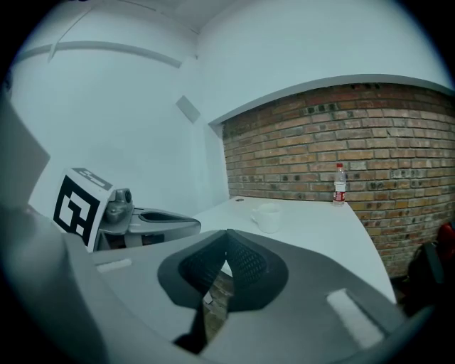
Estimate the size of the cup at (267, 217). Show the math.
Actual span ≈ 12.3 cm
Endpoints: (260, 204), (276, 231)
Span in pixels = √((276 - 260)² + (231 - 204)²) = 31 px
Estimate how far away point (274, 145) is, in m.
0.67
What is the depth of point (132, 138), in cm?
54.2
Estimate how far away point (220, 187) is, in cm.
92.5
